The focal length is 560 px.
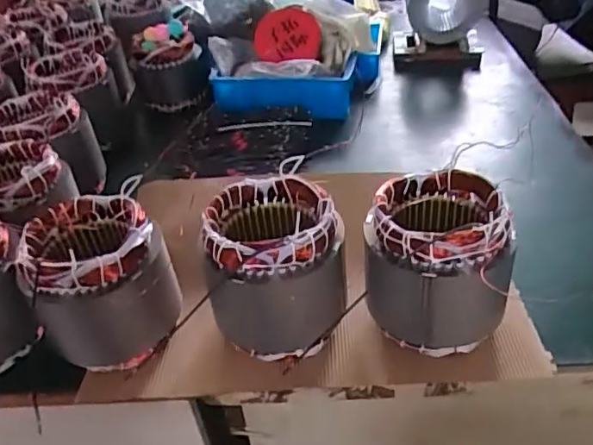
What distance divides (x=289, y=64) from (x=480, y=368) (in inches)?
26.95

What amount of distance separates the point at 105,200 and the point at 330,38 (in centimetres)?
70.2

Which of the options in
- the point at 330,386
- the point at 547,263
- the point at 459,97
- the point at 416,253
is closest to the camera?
the point at 416,253

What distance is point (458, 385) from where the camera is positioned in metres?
0.620

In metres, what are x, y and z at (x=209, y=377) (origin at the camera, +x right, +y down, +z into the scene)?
(-0.098, 0.173, 0.631)

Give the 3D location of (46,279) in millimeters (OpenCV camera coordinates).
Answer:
(-253, 58, 571)

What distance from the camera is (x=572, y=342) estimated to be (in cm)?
64.1

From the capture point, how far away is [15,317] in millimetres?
674

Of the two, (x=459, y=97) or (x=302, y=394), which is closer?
(x=302, y=394)

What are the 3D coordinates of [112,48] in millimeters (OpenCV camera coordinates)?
(-407, -385, 1248)

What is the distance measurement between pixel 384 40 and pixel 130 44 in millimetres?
701

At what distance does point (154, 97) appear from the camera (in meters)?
1.231

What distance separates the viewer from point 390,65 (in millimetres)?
1342

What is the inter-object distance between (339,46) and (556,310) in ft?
2.291

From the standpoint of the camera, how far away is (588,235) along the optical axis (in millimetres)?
792

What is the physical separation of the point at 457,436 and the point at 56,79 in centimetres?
87.9

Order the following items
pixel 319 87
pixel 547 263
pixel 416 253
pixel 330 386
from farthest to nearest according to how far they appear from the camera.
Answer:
pixel 319 87 > pixel 547 263 > pixel 330 386 > pixel 416 253

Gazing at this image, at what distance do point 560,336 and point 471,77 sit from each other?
2.616 ft

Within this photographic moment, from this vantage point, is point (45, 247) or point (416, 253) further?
point (45, 247)

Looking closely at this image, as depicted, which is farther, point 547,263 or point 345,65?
point 345,65

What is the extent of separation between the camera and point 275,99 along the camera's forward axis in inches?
44.38

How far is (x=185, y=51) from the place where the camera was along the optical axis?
116.6 centimetres

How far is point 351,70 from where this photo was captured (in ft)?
3.854
